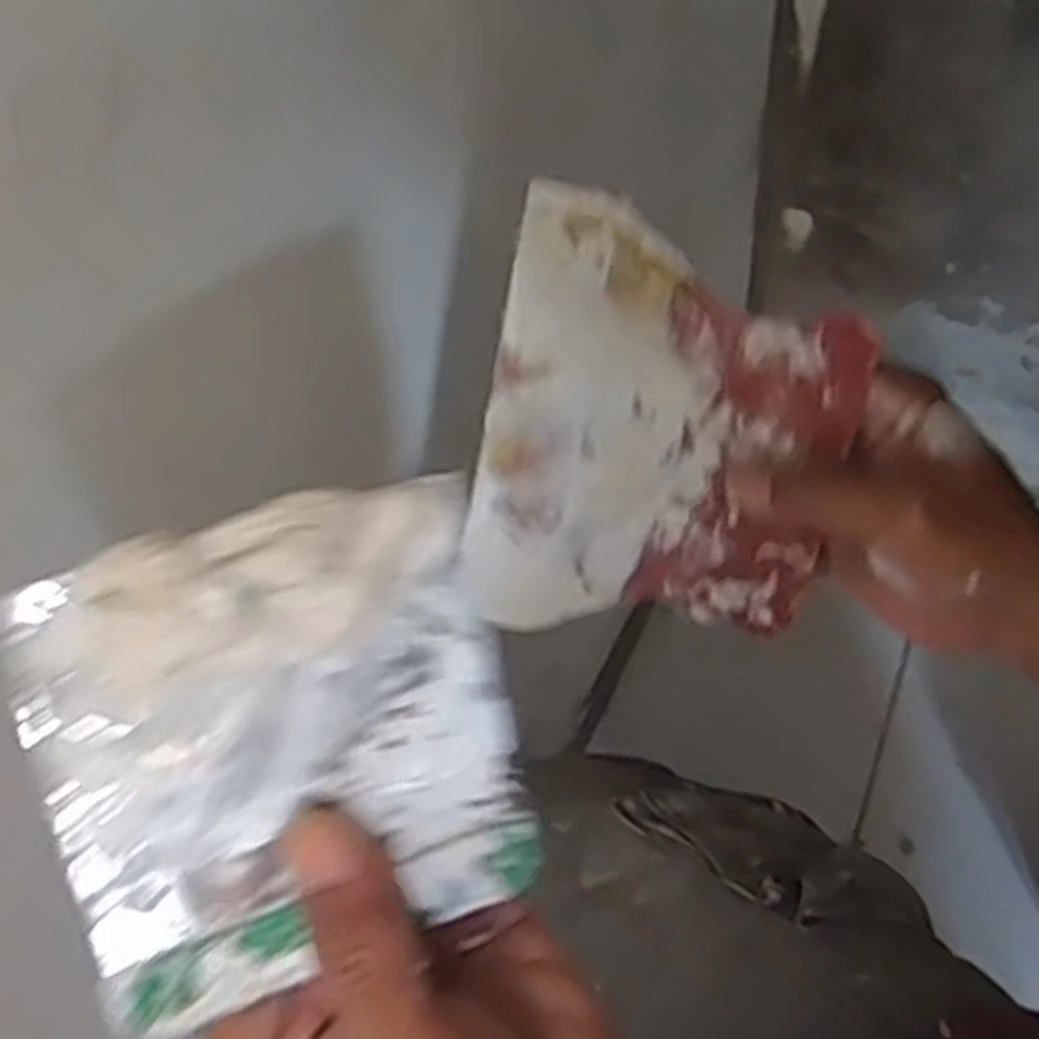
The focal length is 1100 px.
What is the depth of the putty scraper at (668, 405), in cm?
41.4
